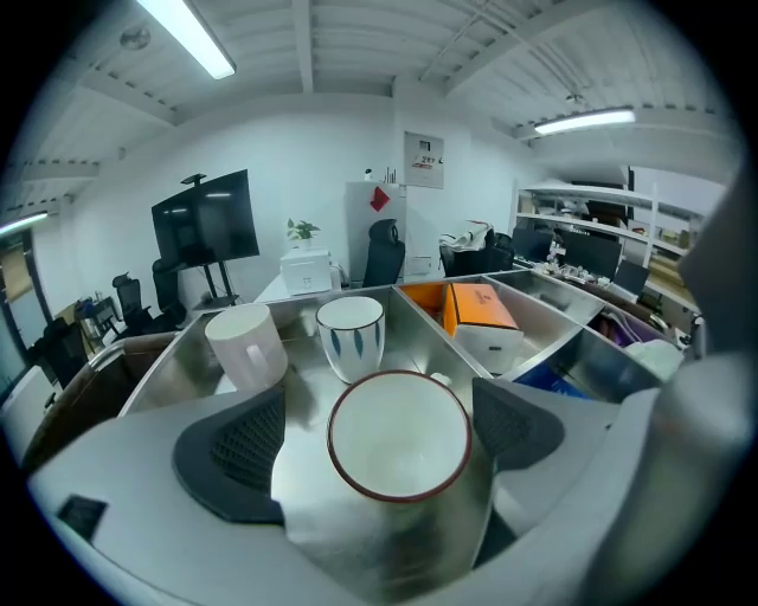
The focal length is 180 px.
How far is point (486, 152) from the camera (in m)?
1.761
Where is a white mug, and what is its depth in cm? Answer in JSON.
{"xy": [246, 346], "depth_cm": 15.7}
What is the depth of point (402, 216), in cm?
145.8
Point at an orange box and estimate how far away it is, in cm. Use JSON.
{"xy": [481, 309], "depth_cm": 22.7}
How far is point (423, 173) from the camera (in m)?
1.645
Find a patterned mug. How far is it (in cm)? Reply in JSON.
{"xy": [353, 336], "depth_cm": 17.4}
